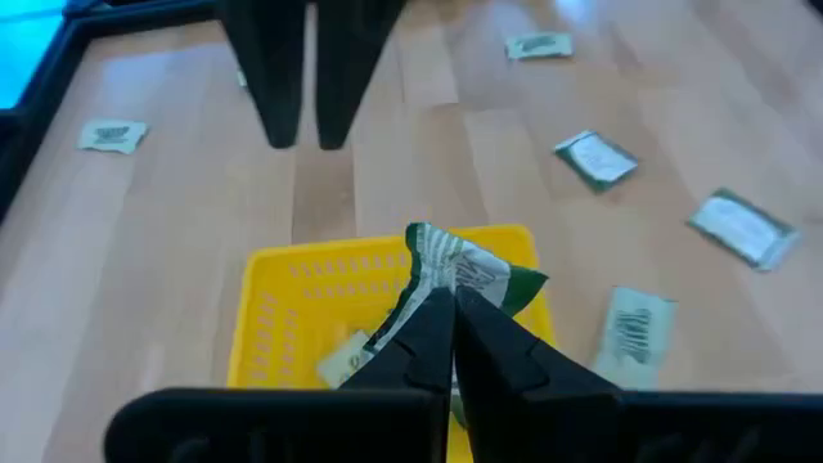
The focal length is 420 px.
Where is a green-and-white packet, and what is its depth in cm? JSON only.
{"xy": [641, 313], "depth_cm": 24.7}
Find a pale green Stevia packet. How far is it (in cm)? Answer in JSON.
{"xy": [759, 237], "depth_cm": 26.2}
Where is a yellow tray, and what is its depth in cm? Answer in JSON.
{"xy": [322, 288], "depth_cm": 26.0}
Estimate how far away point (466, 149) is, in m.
0.332
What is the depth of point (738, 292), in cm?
24.8
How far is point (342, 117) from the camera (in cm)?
13.9
